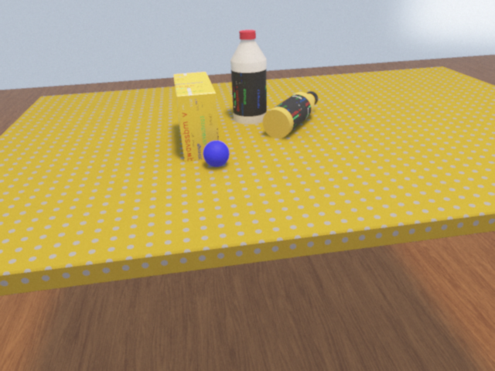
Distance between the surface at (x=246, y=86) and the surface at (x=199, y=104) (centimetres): 17.1 cm
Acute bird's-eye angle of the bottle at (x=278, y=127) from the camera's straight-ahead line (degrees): 30°
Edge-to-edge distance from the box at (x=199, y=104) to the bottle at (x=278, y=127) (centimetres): 8.6 cm
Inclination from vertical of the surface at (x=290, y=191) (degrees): 90°
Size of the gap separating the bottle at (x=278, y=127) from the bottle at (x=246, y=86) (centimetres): 3.3 cm
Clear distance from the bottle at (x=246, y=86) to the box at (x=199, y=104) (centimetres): 5.6 cm
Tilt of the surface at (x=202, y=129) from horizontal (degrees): 90°
